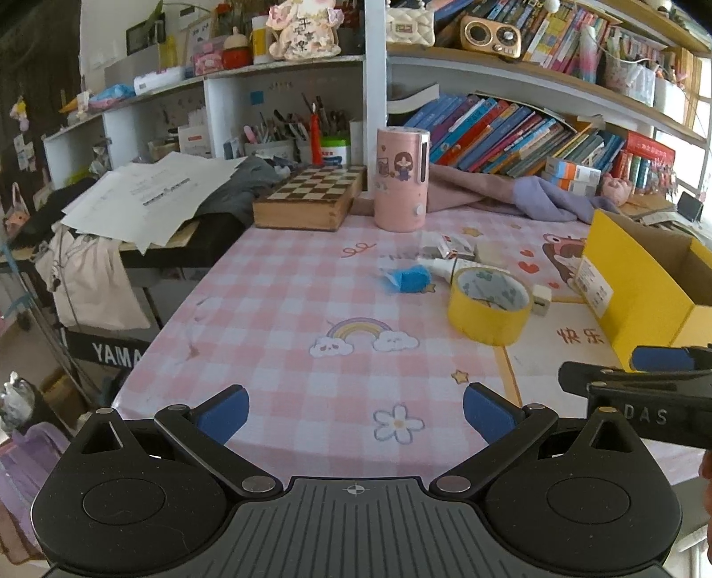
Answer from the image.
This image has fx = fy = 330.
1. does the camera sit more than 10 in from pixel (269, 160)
yes
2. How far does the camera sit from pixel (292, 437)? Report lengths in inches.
9.5 in
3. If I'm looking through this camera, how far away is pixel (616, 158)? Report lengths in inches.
24.3 in
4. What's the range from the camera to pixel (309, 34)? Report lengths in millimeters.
500 mm
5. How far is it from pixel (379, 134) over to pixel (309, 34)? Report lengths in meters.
0.321 m
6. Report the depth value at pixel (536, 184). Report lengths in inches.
23.6 in
